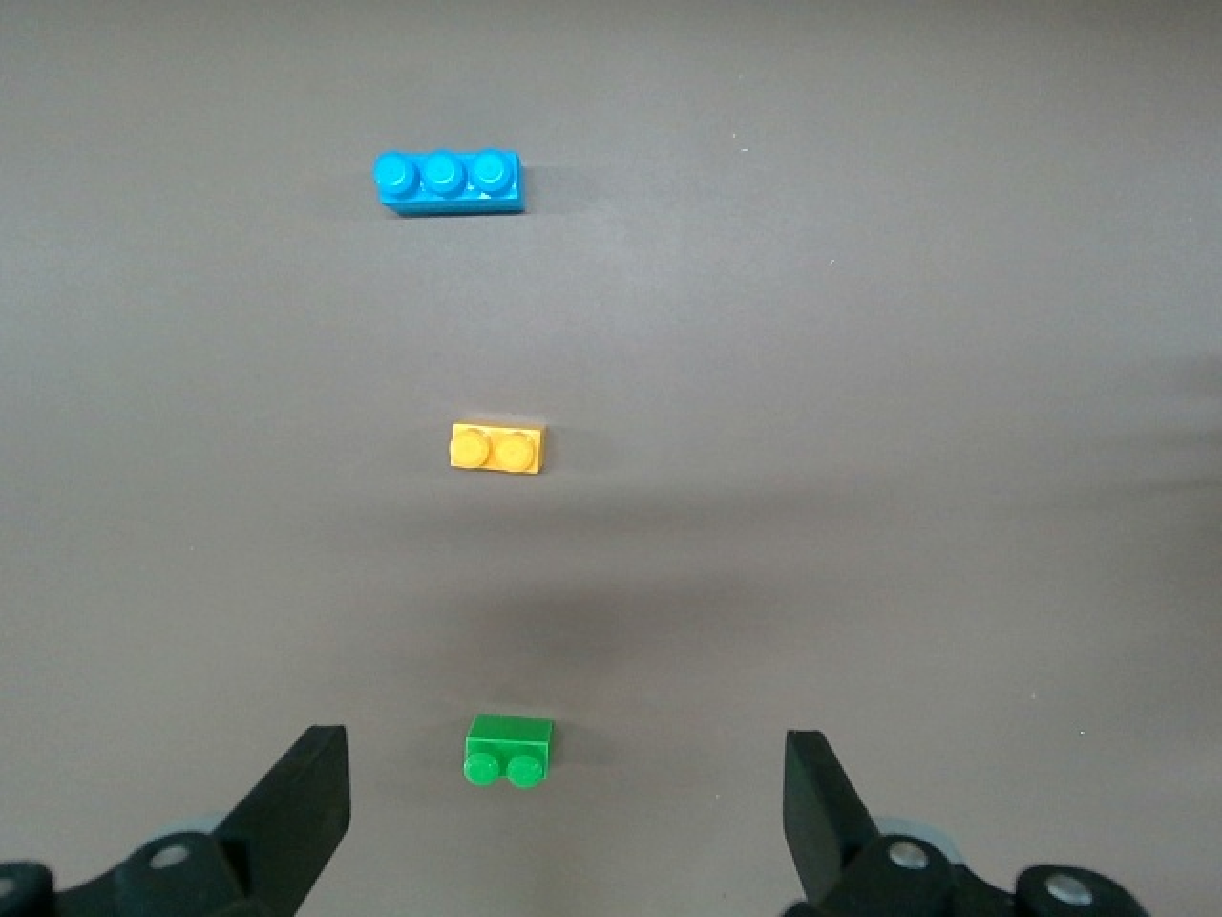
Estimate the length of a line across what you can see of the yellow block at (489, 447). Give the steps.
Physical span ≈ 6.4 cm
Edge pixels: (451, 446), (542, 449)
Span in pixels = √((542 - 451)² + (449 - 446)²) = 91 px
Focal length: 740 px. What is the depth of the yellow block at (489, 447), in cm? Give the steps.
Distance from the camera = focal length × physical span / span in pixels = 740 × 6.4 / 91 = 52.0 cm
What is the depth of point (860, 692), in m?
0.593
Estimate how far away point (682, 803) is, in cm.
60.8
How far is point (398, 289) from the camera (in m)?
0.543
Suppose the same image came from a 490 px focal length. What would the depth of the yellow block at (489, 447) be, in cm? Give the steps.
Distance from the camera = focal length × physical span / span in pixels = 490 × 6.4 / 91 = 34.5 cm
